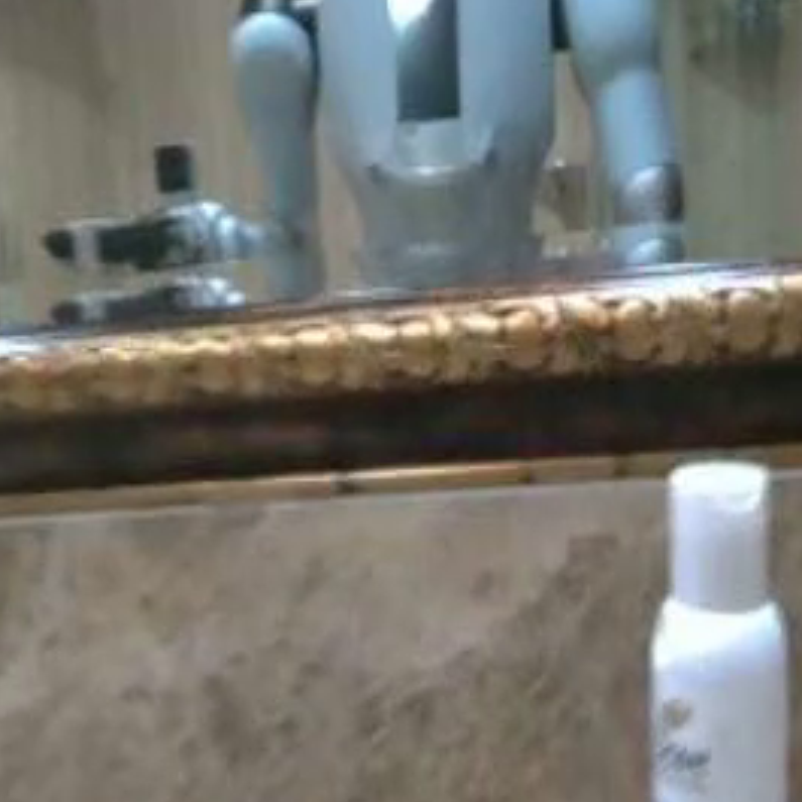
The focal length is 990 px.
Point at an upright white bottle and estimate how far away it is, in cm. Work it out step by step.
Position in the image: (718, 703)
Endpoints: (649, 706), (788, 706)
Span in pixels = 788 - 649 = 139 px
Real span ~ 3.9 cm
Distance from the camera = focal length * real span / span in pixels = 990 * 3.9 / 139 = 27.8 cm
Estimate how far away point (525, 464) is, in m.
0.377
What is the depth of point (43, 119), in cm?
246.1
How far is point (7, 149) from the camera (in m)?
2.315
